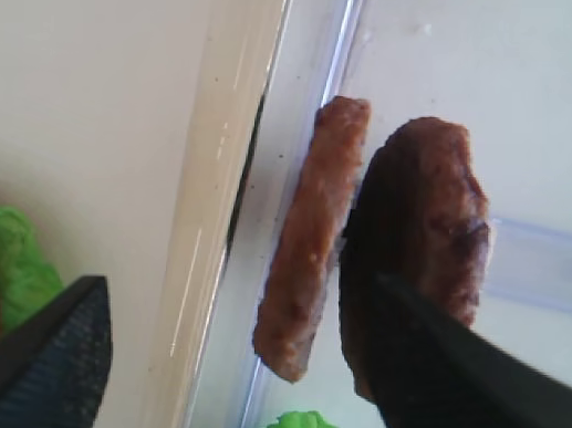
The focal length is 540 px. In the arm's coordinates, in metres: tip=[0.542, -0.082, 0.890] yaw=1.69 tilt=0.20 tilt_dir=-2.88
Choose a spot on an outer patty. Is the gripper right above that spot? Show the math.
Outer patty: at (304, 259)
Spot straight below the gripper: (243, 215)
Offset right in the picture ≈ 0.015 m
Offset up in the picture ≈ 0.009 m, ignoring height (the point only appears below the landing spot because of the viewpoint)
Picture right, in the arm's axes = (cos(yaw), sin(yaw)) = (cos(1.69), sin(1.69)) = (-0.119, 0.993)
Picture up, in the arm's axes = (-sin(yaw), cos(yaw)) = (-0.993, -0.119)
Move = offset right × picture right + offset up × picture up = 0.015 × (-0.119, 0.993) + 0.009 × (-0.993, -0.119) = (-0.011, 0.014) m
Target = tip + move = (0.542, -0.082) + (-0.011, 0.014) = (0.531, -0.068) m
Distance to move = √((-0.011)² + 0.014²) = 0.018 m
Lined up (within 0.02 m)? 0.018 < 0.02, so yes
